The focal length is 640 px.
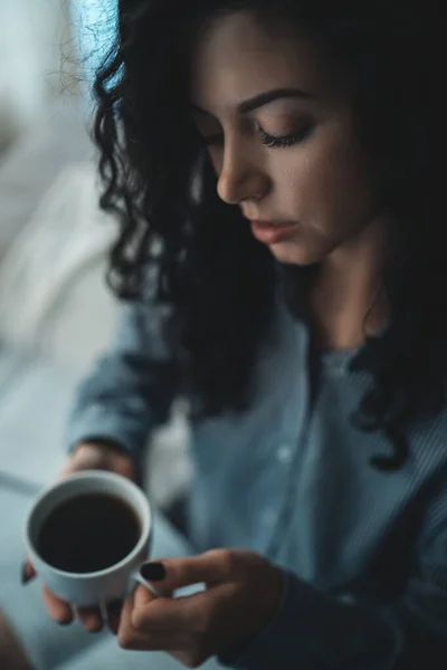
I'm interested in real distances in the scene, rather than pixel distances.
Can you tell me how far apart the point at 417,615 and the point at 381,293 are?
1.10 ft

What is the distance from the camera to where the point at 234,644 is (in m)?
0.61

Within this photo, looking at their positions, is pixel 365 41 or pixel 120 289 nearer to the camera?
pixel 365 41

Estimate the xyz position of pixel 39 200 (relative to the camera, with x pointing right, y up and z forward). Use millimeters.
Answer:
(-401, 294, 1388)

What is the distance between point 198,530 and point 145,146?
54 cm

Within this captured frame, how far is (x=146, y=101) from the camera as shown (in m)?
0.52

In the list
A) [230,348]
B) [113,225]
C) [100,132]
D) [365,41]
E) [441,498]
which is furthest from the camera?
[113,225]

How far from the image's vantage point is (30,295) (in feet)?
3.87

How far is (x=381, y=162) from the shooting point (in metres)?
0.51

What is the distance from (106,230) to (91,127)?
645 millimetres

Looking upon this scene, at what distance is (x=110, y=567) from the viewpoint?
0.51 m

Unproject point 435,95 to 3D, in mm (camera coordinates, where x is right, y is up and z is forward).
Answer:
(159, 180, 477)

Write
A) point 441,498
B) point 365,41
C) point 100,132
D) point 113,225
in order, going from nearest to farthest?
point 365,41 < point 100,132 < point 441,498 < point 113,225

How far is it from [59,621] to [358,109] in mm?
510

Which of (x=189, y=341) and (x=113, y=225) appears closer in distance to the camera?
(x=189, y=341)

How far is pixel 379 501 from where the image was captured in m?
0.71

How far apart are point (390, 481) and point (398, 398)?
0.34 ft

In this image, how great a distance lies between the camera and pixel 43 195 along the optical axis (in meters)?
1.40

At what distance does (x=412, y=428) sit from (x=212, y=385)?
0.25 meters

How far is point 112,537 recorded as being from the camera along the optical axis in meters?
0.57

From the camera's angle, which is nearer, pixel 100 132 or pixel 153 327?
pixel 100 132

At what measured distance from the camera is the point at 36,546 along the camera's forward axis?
550 millimetres

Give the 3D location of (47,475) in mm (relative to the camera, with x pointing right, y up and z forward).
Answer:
(-262, -209, 945)
